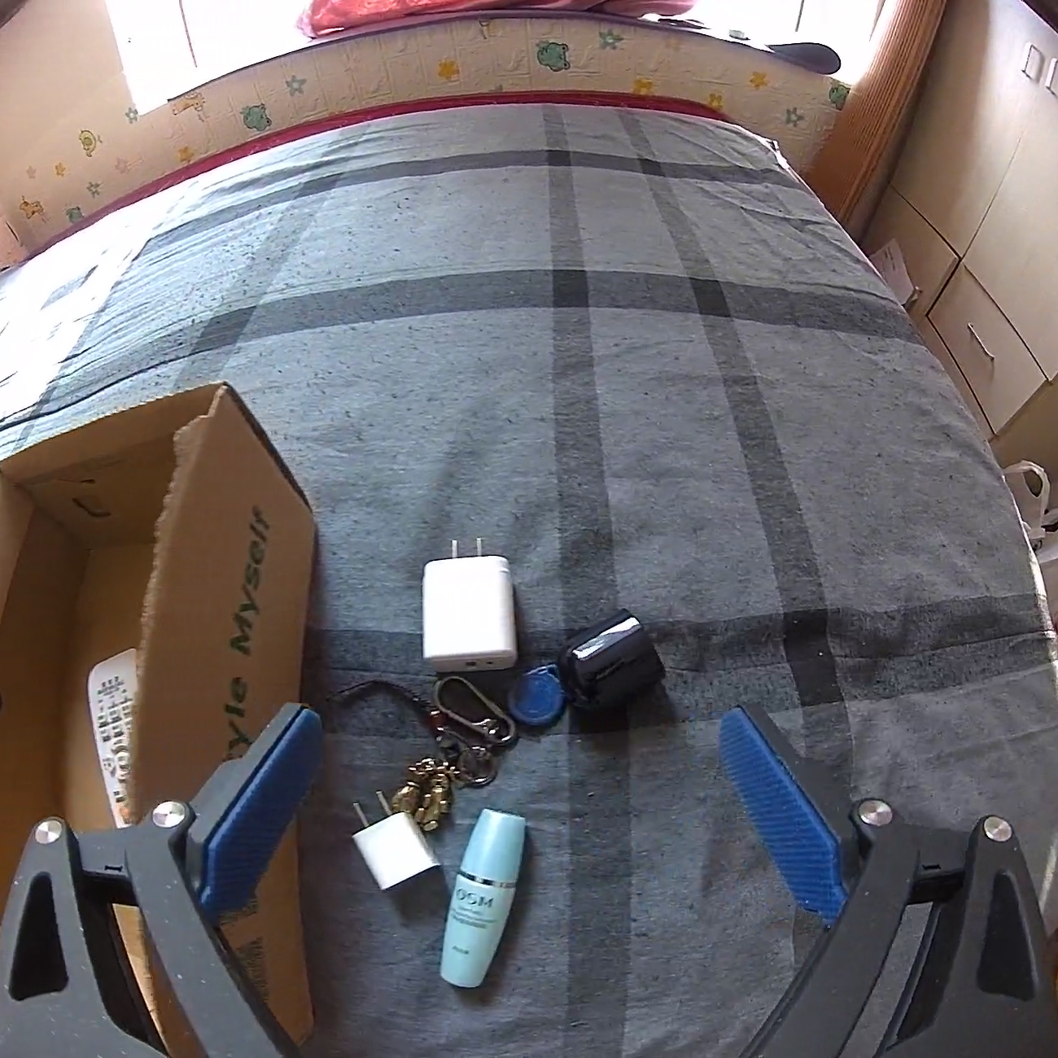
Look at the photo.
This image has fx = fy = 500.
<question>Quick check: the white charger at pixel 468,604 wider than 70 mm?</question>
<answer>no</answer>
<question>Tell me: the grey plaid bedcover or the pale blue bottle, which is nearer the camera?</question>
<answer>the pale blue bottle</answer>
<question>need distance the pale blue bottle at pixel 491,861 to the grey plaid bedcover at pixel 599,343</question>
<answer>approximately 320 mm</answer>
